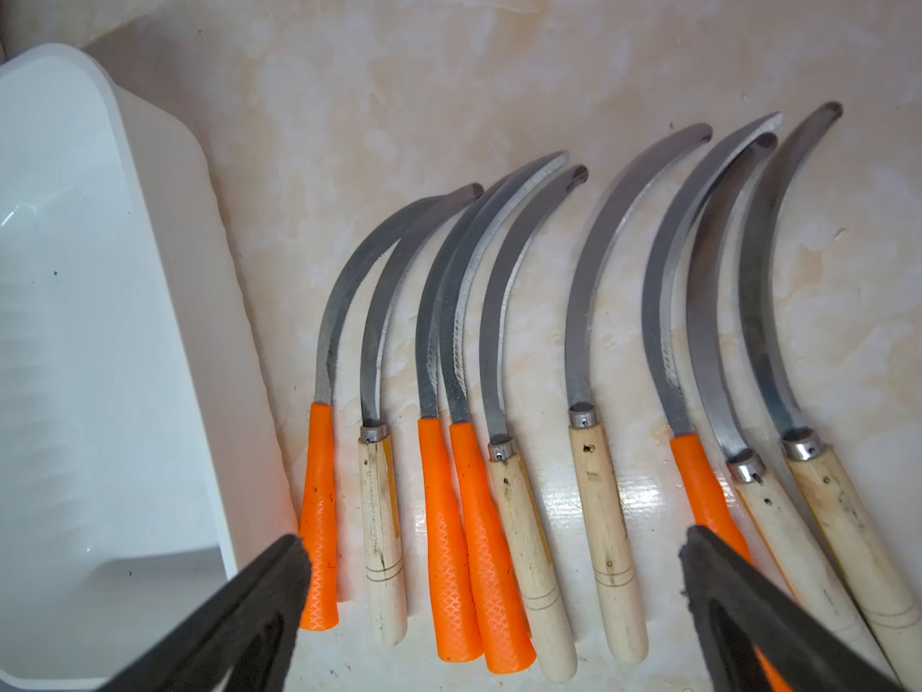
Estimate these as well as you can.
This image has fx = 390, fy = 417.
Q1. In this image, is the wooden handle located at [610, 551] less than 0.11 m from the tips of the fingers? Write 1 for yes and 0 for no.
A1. 0

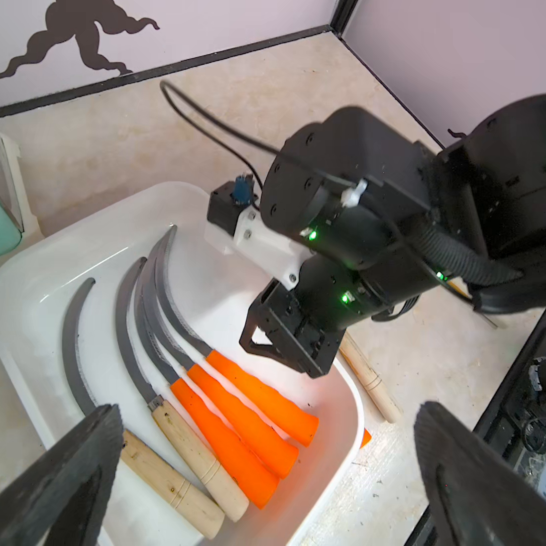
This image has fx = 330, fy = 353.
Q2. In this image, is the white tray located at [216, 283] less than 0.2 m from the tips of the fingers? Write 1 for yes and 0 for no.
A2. 0

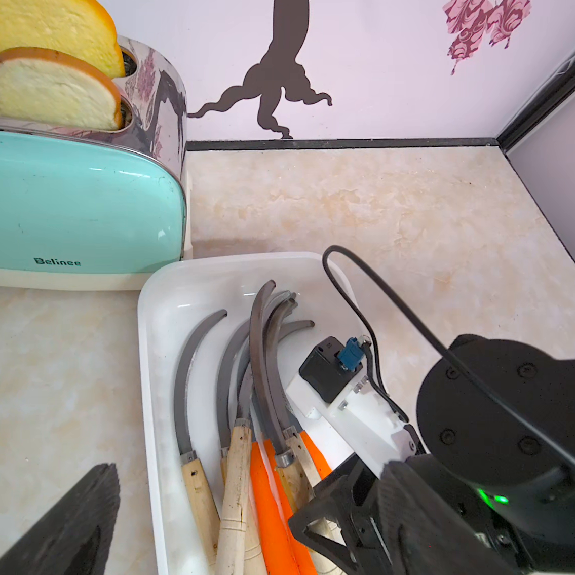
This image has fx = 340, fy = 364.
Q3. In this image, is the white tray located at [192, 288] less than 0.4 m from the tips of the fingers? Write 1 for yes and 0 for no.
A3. 1

